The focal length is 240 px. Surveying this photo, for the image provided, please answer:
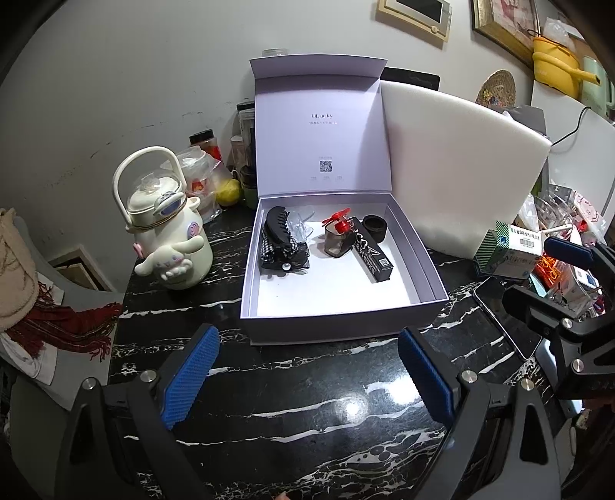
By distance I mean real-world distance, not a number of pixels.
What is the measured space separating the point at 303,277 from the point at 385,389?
17.8 centimetres

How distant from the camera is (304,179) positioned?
14.21 inches

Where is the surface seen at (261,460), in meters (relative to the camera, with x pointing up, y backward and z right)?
(-0.192, -0.163, -0.044)

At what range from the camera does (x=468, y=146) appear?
0.231m

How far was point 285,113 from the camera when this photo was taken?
1.093ft

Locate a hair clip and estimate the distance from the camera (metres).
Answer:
(278, 232), 0.293 metres

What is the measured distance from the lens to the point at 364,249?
1.081ft

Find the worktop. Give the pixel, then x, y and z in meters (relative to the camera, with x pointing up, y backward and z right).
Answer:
(291,407), at (-0.149, -0.204, -0.015)

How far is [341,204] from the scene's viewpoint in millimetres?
382

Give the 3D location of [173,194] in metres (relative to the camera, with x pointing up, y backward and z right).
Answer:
(0.070, -0.216, -0.142)

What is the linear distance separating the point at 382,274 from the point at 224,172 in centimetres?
32.6

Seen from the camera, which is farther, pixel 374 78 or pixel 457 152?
pixel 374 78

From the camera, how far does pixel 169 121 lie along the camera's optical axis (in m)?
0.428

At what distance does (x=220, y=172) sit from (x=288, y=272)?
0.232 m

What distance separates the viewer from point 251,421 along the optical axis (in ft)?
0.632

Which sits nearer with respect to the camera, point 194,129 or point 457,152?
point 457,152

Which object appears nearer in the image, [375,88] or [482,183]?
[482,183]

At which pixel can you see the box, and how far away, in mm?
(338,314), 217 mm

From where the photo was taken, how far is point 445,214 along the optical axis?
314 millimetres

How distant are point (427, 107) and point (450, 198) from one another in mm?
137
